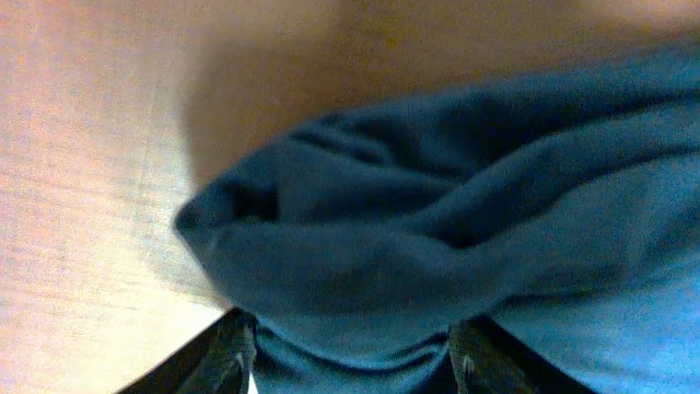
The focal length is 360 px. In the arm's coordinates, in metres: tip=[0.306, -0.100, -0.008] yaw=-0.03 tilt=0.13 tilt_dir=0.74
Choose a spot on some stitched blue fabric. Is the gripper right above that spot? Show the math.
Stitched blue fabric: pixel (494, 198)
Where the gripper would land: (349, 322)
Error right in the picture ≈ 0.037 m
Error up in the picture ≈ 0.033 m
Picture right, in the arm's axes = (cos(yaw), sin(yaw)) = (cos(-0.03), sin(-0.03)) = (1.000, -0.030)
Picture up, in the arm's axes = (-sin(yaw), cos(yaw)) = (0.030, 1.000)
Move = error right * picture right + error up * picture up = 0.037 * (1.000, -0.030) + 0.033 * (0.030, 1.000) = (0.038, 0.032) m
Target = tip + move = (0.306, -0.100) + (0.038, 0.032) = (0.344, -0.068) m
Length of the move = sqrt(0.038^2 + 0.032^2) = 0.050 m
Lined up (within 0.02 m)? 0.050 >= 0.02, so no
